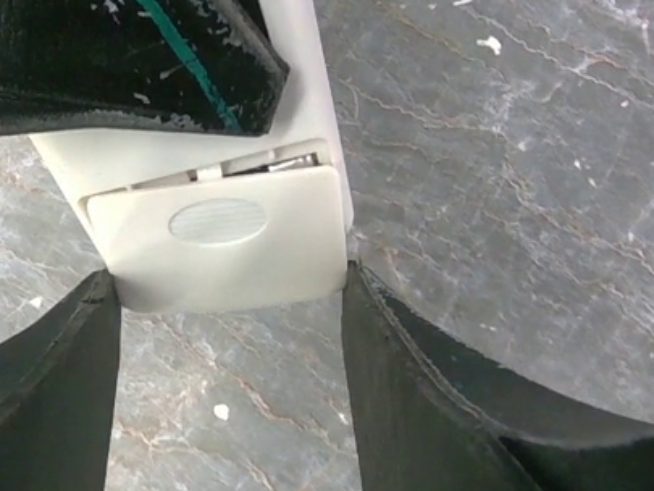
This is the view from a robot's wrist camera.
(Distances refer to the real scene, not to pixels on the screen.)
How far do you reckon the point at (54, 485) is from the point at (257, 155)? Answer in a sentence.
It's about 6.4 cm.

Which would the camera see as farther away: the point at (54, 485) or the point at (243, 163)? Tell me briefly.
The point at (243, 163), I'd say.

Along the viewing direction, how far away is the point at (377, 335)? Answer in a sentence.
The point at (377, 335) sits about 10.8 cm away.

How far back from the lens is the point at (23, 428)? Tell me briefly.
Somewhere near 7.5 cm.

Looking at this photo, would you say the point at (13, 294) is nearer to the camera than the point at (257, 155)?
no

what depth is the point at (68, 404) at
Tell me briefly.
Roughly 9.4 cm from the viewpoint.

